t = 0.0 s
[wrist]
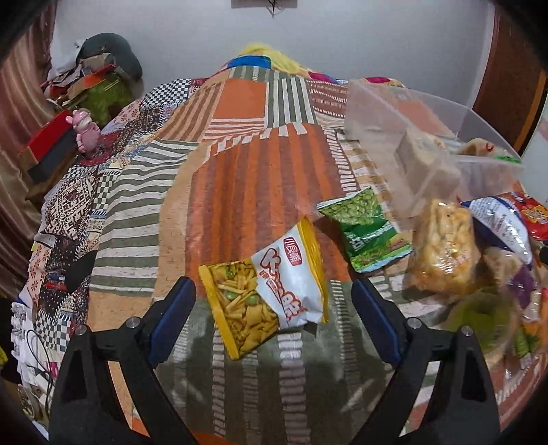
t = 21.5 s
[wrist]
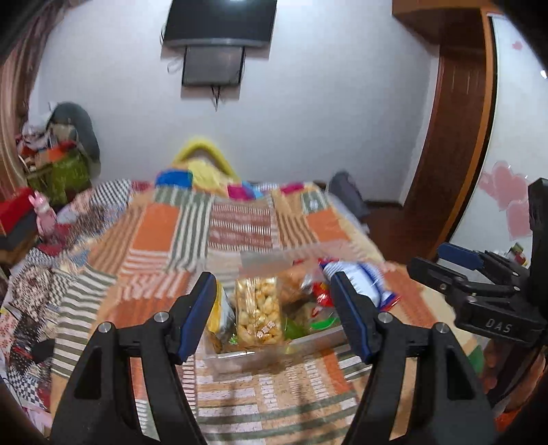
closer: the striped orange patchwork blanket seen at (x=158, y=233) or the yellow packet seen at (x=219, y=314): The yellow packet.
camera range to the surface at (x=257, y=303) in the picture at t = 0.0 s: 4.5 inches.
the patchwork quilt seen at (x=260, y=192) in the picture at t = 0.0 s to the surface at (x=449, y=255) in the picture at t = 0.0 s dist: 6.6 inches.
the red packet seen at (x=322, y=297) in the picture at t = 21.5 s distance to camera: 10.2 inches.
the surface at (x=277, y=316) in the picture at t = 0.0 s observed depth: 4.4 inches.
